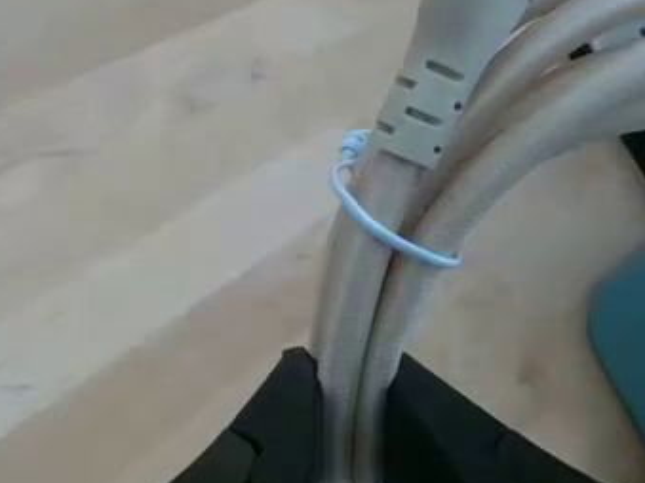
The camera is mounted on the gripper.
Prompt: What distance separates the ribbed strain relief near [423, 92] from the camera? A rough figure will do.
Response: 8 cm

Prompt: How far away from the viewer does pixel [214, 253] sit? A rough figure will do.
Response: 34 cm

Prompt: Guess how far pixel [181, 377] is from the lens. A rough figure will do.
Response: 32 cm

